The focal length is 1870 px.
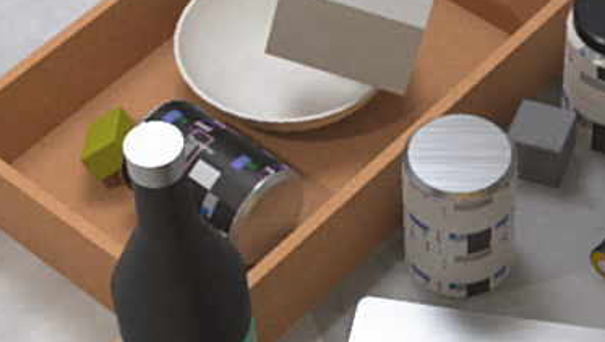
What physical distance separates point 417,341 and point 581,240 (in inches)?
5.73

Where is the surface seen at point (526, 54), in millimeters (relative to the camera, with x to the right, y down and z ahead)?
(158, -83, 1317)

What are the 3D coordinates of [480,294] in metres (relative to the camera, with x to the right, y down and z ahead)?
(0.119, 0.083, 1.250)

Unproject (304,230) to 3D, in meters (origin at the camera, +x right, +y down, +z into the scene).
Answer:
(0.001, 0.039, 1.204)

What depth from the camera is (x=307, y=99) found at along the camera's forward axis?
4.498ft

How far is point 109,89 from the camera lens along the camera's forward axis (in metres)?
1.395

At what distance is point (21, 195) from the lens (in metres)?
1.247

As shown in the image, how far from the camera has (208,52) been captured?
54.61 inches

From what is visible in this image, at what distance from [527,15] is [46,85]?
1.162 ft

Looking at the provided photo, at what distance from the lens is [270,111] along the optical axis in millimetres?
1365

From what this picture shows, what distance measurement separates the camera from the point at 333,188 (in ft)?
4.329

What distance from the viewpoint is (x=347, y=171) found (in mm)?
1329

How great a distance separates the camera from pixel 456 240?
1202 millimetres

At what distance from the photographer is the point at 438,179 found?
1.180 metres
